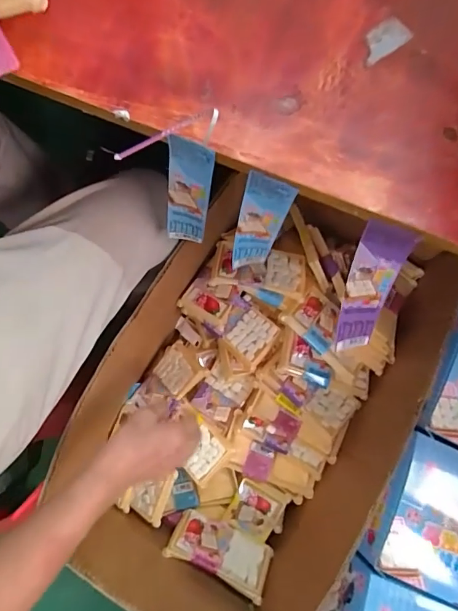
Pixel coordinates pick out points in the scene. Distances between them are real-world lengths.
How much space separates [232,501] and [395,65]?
0.59m

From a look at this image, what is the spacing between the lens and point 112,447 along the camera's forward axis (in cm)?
41.8

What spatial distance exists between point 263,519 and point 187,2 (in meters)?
0.63

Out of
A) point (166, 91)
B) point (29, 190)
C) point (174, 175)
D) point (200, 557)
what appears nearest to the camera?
point (166, 91)

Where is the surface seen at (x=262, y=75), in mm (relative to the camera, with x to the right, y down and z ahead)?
(24, -167, 304)

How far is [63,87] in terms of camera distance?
0.966ft

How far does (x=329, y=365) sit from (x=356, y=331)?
21.1 centimetres

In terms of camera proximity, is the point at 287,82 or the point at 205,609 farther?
the point at 205,609

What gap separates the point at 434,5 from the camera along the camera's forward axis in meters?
0.32

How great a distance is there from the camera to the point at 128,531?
2.024ft

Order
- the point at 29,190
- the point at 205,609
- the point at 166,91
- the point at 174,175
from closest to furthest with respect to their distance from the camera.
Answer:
1. the point at 166,91
2. the point at 174,175
3. the point at 205,609
4. the point at 29,190

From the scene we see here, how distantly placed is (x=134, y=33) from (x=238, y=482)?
1.948 ft

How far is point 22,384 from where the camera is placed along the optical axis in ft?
1.21

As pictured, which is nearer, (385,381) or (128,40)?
(128,40)

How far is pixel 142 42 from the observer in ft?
1.00

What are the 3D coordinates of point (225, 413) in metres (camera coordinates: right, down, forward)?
(-0.006, 0.160, 0.660)

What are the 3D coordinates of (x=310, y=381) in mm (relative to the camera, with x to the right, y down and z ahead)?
(113, 104, 618)

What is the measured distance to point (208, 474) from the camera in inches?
24.78

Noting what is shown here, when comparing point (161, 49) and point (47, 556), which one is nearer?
point (161, 49)

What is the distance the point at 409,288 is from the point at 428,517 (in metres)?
0.31

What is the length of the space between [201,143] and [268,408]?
1.427ft

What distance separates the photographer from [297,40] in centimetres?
31.0

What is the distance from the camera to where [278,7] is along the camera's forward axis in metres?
0.31
